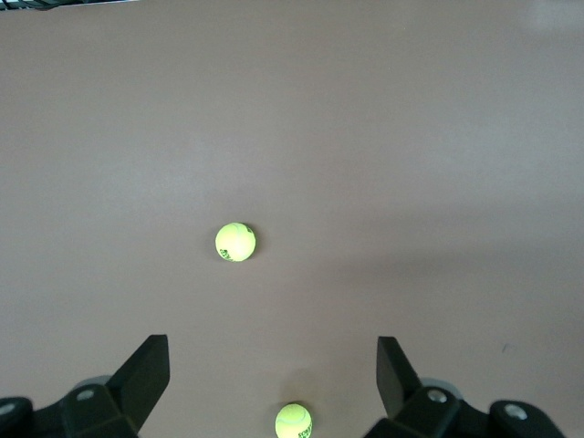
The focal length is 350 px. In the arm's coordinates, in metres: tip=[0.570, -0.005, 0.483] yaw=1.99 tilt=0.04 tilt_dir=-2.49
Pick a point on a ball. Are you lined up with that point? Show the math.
Ball: pixel (235, 239)
Going straight down, the gripper lands at: (292, 244)
Error right in the picture ≈ -0.093 m
Error up in the picture ≈ 0.016 m
Picture right, in the arm's axes = (cos(yaw), sin(yaw)) = (cos(1.99), sin(1.99)) = (-0.407, 0.913)
Picture up, in the arm's axes = (-sin(yaw), cos(yaw)) = (-0.913, -0.407)
Move = error right × picture right + error up × picture up = -0.093 × (-0.407, 0.913) + 0.016 × (-0.913, -0.407) = (0.023, -0.091) m
Goal = tip + move = (0.570, -0.005) + (0.023, -0.091) = (0.593, -0.096) m
Distance to move = √(0.023² + (-0.091)²) = 0.094 m
Lined up (within 0.02 m)? 0.094 ≥ 0.02, so no
